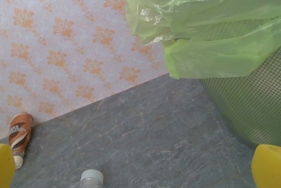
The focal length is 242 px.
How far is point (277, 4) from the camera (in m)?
0.157
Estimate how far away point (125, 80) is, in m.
0.635
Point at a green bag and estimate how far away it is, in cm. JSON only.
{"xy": [210, 23], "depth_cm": 18.9}
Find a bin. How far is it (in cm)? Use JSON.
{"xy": [278, 97], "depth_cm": 24.6}
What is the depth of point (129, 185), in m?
0.419
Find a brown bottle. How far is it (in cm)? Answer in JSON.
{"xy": [20, 137], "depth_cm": 65.4}
